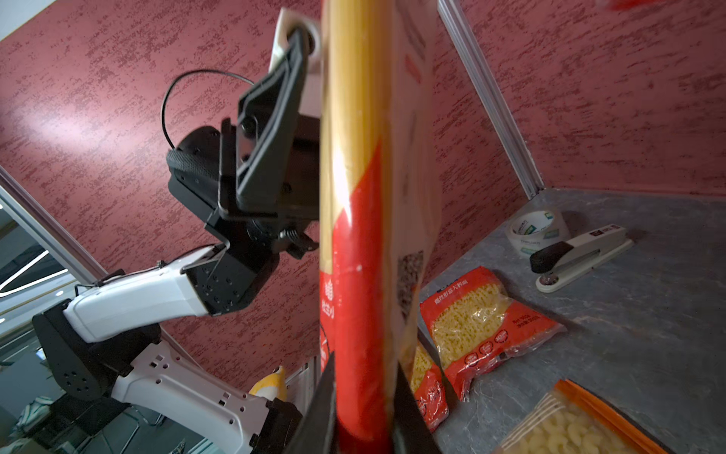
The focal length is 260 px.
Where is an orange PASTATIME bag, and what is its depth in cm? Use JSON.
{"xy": [485, 328], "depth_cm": 40.5}
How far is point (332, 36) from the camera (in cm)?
5.2
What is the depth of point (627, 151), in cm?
48.2
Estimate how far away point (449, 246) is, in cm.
73.2
